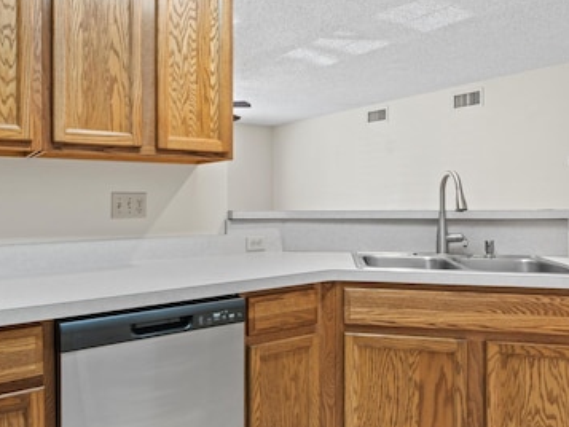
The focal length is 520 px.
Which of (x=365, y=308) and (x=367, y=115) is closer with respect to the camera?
(x=365, y=308)

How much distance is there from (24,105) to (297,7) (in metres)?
2.23

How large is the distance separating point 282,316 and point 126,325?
61cm

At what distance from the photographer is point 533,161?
5.19 meters

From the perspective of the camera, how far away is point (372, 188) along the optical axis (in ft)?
22.5

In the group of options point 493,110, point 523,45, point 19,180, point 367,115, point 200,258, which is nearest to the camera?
point 19,180

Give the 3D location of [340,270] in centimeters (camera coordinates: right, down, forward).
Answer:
(20, 21, 201)

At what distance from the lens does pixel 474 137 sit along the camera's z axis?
566 centimetres

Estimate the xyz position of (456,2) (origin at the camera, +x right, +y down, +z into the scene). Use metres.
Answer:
(1.06, -1.33, 3.44)

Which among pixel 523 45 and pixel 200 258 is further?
pixel 523 45

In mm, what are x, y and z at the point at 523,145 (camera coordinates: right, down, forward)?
(2215, -641, 5255)

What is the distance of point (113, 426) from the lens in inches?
56.5

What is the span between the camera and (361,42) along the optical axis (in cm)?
422

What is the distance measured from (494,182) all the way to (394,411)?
3992 mm

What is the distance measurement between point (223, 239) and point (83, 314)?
1132mm

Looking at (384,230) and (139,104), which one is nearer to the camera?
(139,104)

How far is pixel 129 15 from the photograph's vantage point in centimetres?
189

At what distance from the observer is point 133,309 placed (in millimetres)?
1484

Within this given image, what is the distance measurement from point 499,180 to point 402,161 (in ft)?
4.05

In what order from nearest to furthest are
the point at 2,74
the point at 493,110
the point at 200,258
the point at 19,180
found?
1. the point at 2,74
2. the point at 19,180
3. the point at 200,258
4. the point at 493,110

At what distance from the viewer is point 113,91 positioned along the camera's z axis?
73.3 inches

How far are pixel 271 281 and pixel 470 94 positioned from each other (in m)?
4.56

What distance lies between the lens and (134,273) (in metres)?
1.90
